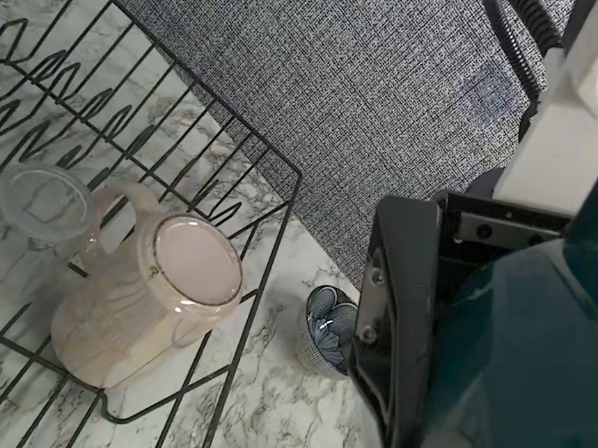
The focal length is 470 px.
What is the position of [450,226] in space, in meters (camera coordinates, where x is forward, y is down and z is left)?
(0.169, 0.001, -0.058)

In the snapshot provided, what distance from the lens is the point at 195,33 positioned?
0.790 m

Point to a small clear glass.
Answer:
(43, 204)

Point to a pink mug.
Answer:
(144, 305)

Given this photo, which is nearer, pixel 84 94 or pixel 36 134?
pixel 36 134

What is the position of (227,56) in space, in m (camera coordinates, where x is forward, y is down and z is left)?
(0.781, -0.248, 0.102)

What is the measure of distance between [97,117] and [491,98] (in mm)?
504

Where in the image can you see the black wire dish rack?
(130, 419)

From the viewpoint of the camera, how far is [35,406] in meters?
0.396

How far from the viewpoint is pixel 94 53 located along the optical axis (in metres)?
0.647

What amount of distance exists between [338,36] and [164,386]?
496mm

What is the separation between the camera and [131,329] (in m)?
0.357

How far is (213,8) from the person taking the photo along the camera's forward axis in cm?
76.3

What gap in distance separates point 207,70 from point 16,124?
0.346 m

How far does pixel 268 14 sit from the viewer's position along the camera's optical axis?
28.78 inches

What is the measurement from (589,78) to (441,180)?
613mm

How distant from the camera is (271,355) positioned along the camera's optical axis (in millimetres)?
564

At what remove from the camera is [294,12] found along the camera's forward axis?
2.338 ft

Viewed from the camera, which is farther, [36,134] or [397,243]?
[36,134]

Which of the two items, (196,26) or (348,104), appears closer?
(348,104)
